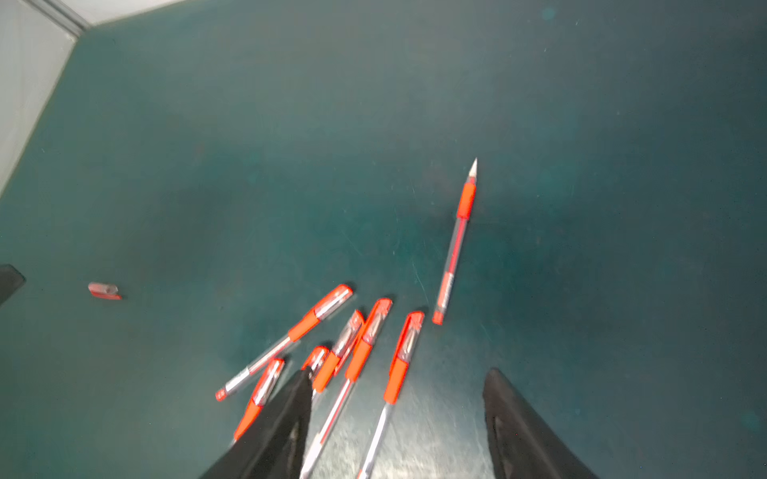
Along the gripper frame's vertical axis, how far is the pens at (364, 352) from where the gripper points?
9.1 cm down.

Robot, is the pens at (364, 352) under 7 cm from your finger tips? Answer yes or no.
No.

